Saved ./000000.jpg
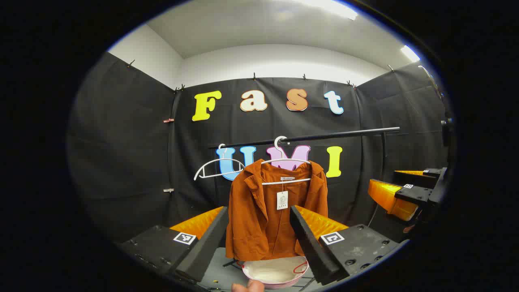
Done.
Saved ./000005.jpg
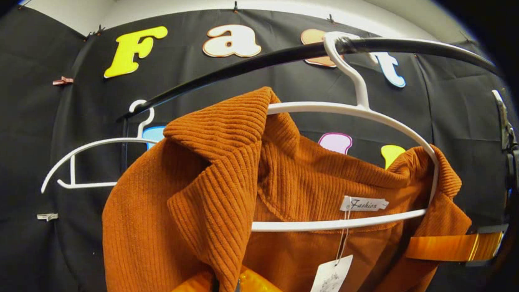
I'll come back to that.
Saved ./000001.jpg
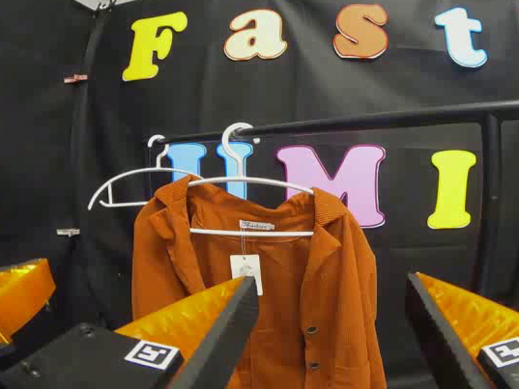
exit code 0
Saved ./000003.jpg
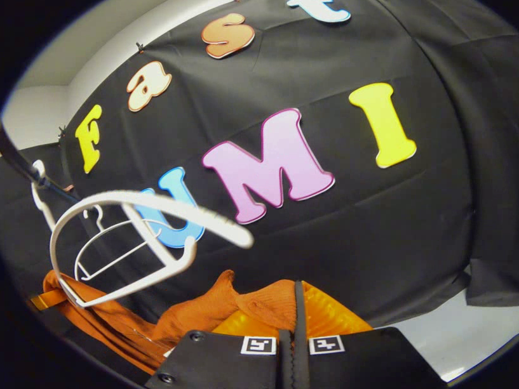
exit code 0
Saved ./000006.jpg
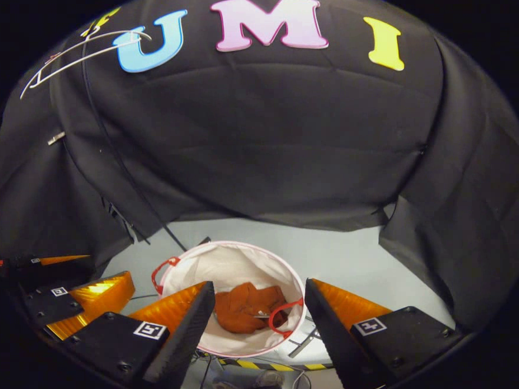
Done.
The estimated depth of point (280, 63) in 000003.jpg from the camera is 54.5 cm.
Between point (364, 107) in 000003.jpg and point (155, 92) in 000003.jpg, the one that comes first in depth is point (364, 107) in 000003.jpg.
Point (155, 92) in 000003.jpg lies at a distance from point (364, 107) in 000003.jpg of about 77.9 cm.
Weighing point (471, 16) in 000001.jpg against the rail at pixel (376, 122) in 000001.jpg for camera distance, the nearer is the rail at pixel (376, 122) in 000001.jpg.
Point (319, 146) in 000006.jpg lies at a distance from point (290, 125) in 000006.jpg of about 16.2 cm.
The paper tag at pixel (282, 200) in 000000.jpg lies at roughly 49.5 cm from the camera.
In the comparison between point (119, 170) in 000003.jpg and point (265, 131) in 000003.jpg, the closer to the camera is point (265, 131) in 000003.jpg.
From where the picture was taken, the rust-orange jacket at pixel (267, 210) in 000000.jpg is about 49.0 cm away.
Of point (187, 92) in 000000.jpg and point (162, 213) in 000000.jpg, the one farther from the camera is point (187, 92) in 000000.jpg.
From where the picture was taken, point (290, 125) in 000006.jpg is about 66.0 cm away.
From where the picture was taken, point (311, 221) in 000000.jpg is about 10.2 cm away.
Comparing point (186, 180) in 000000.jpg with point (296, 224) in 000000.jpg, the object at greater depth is point (186, 180) in 000000.jpg.
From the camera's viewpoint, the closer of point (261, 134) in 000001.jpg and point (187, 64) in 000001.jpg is point (261, 134) in 000001.jpg.
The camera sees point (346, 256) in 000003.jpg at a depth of 66.4 cm.
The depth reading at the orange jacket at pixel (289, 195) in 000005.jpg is 14.6 cm.
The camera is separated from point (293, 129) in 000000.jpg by 105.1 cm.
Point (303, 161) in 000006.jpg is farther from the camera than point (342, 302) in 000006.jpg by 70.5 cm.
